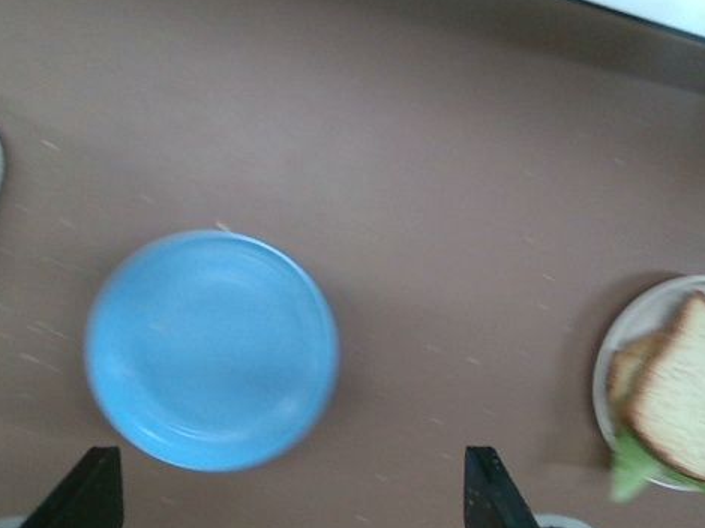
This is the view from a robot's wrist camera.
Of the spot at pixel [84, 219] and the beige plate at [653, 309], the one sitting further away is the beige plate at [653, 309].
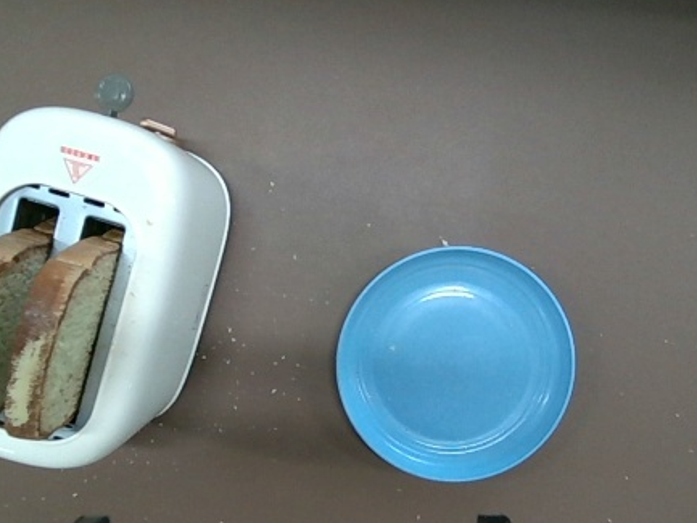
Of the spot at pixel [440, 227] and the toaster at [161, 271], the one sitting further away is the spot at pixel [440, 227].
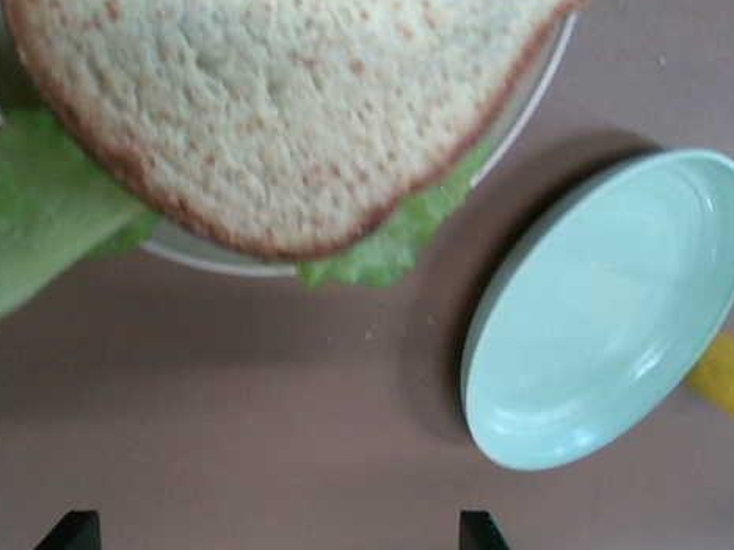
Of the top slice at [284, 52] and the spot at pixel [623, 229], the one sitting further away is the spot at pixel [623, 229].
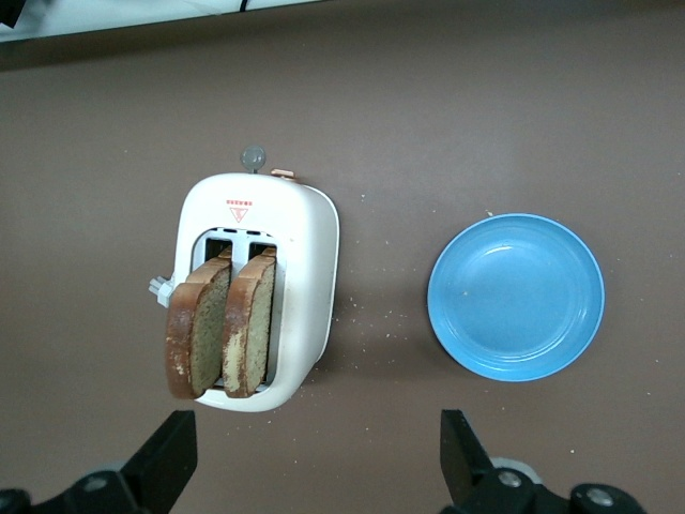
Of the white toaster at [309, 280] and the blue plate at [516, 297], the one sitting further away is the blue plate.
